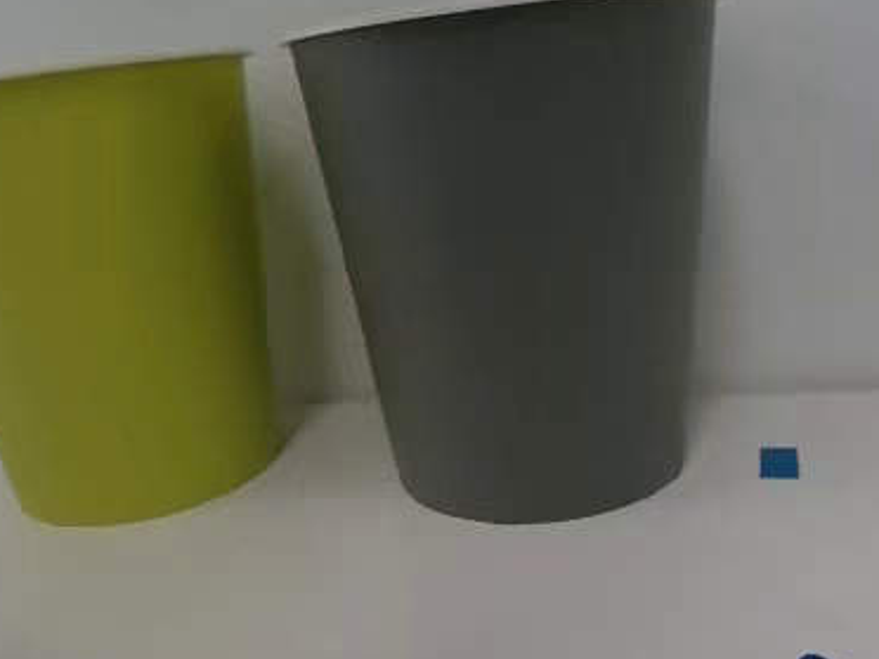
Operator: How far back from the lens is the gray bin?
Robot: 389mm
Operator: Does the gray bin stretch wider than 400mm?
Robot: No
